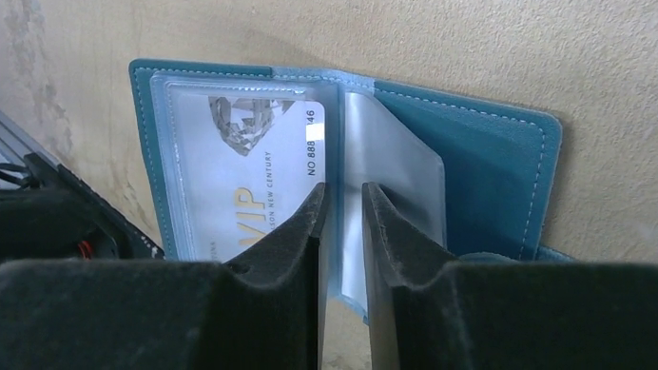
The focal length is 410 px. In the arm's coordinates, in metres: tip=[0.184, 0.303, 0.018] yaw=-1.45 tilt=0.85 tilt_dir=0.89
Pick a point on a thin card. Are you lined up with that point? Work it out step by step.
Thin card: at (252, 158)
Spot straight below the gripper: (349, 189)
Gap right in the image ≈ -0.031 m
Gap up in the image ≈ 0.011 m
Image right, in the arm's axes = (cos(yaw), sin(yaw)) = (cos(-1.45), sin(-1.45)) = (0.121, -0.993)
Image up, in the arm's axes = (-sin(yaw), cos(yaw)) = (0.993, 0.121)
Move = gap right · image right + gap up · image up = -0.031 · (0.121, -0.993) + 0.011 · (0.993, 0.121) = (0.007, 0.032) m
New position = tip + move = (0.184, 0.303) + (0.007, 0.032) = (0.191, 0.335) m
Distance to move = √(0.007² + 0.032²) = 0.033 m
Lined up (within 0.02 m)? 0.033 ≥ 0.02, so no
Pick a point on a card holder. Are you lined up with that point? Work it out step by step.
Card holder: at (459, 151)
Spot straight below the gripper: (349, 189)
Gap right in the image ≈ 0.039 m
Gap up in the image ≈ 0.021 m
Image right, in the arm's axes = (cos(yaw), sin(yaw)) = (cos(-1.45), sin(-1.45)) = (0.121, -0.993)
Image up, in the arm's axes = (-sin(yaw), cos(yaw)) = (0.993, 0.121)
Move = gap right · image right + gap up · image up = 0.039 · (0.121, -0.993) + 0.021 · (0.993, 0.121) = (0.026, -0.036) m
New position = tip + move = (0.184, 0.303) + (0.026, -0.036) = (0.210, 0.267) m
Distance to move = √(0.026² + (-0.036)²) = 0.044 m
Lined up (within 0.02 m)? 0.044 ≥ 0.02, so no
